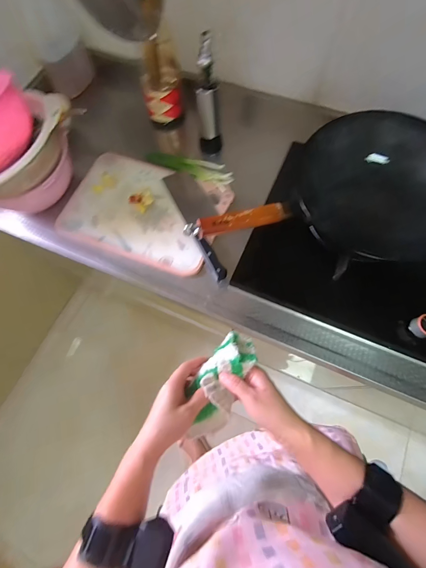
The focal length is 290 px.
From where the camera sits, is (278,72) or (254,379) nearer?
(254,379)

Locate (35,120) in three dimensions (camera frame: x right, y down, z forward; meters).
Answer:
(-0.377, -0.348, 0.607)

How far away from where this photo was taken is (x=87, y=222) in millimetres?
665

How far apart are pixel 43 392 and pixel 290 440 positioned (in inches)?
50.15

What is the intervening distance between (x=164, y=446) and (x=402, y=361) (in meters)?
0.47

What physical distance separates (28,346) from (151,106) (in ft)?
5.05

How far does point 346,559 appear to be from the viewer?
22.2cm

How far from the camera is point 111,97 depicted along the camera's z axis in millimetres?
928

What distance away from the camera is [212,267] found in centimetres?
59.6

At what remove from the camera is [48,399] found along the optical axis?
1.24 metres

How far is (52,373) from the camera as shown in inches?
50.93

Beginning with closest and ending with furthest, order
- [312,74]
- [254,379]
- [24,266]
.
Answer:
[254,379] → [312,74] → [24,266]

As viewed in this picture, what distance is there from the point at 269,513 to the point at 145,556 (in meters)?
0.13

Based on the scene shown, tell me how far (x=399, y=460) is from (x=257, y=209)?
1204 mm

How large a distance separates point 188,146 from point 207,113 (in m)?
0.22

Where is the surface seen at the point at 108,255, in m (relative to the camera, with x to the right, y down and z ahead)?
(-0.232, -0.063, 0.637)

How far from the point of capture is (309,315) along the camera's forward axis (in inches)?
23.25

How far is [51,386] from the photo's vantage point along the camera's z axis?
49.59 inches

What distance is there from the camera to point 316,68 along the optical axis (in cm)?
65.0

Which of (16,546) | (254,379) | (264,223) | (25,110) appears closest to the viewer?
(254,379)

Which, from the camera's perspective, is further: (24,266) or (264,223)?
(24,266)

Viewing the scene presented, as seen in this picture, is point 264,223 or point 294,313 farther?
point 294,313

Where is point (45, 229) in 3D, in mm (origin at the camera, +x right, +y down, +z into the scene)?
(-394, -128, 671)
